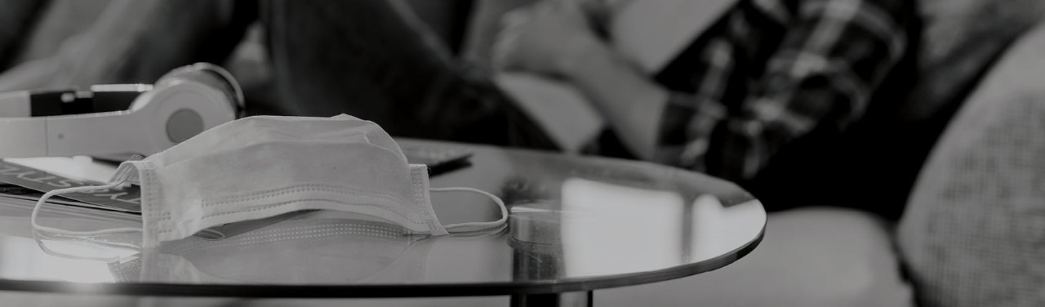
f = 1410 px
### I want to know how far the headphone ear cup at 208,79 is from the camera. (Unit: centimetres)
97.7

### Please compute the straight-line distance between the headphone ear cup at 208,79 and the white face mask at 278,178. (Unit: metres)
0.196

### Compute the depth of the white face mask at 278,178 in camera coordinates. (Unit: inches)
31.8

